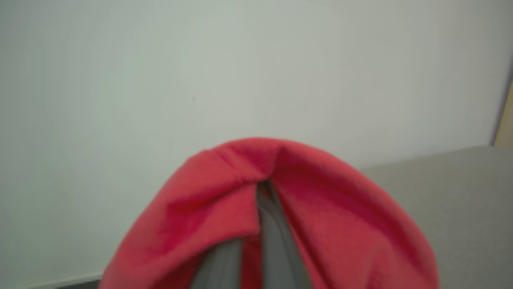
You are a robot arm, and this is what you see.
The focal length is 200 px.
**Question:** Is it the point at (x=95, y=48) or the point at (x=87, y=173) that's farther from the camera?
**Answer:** The point at (x=87, y=173).

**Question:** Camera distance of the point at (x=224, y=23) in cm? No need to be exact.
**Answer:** 51 centimeters.

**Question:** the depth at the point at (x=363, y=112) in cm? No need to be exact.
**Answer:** 69 centimeters.

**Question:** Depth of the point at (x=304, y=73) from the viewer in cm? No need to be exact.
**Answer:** 60 centimeters.

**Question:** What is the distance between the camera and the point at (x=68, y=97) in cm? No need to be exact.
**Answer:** 48 centimeters.

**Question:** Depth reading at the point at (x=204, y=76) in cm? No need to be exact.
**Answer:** 54 centimeters.

